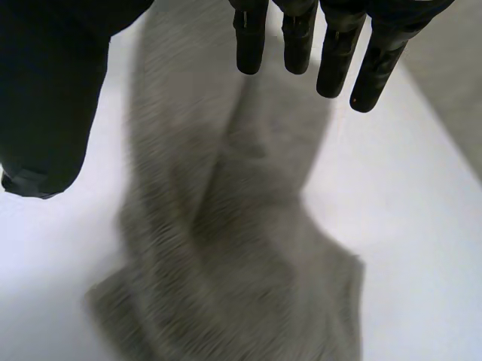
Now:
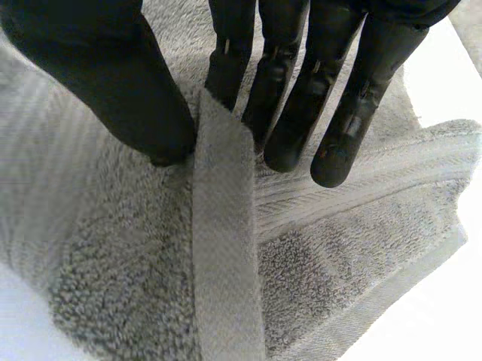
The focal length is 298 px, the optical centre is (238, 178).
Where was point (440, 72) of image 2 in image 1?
[438, 175]
